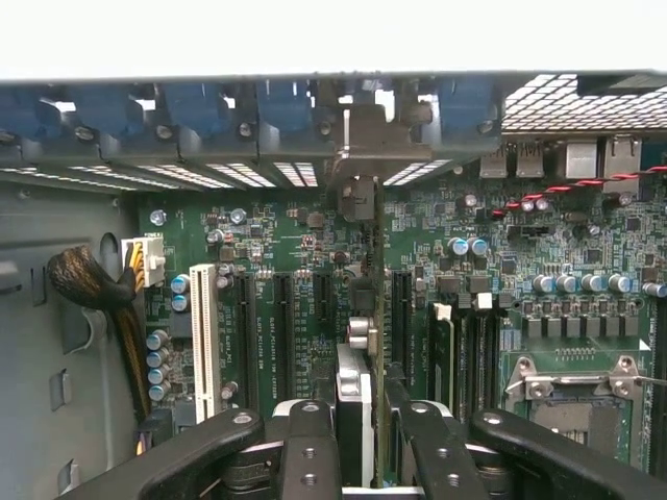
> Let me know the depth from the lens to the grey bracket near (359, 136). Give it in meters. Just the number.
0.105
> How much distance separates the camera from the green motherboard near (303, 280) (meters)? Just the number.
0.216
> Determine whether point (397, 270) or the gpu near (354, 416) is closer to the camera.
gpu near (354, 416)
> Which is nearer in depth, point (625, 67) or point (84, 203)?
point (625, 67)
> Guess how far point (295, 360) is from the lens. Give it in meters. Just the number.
0.219
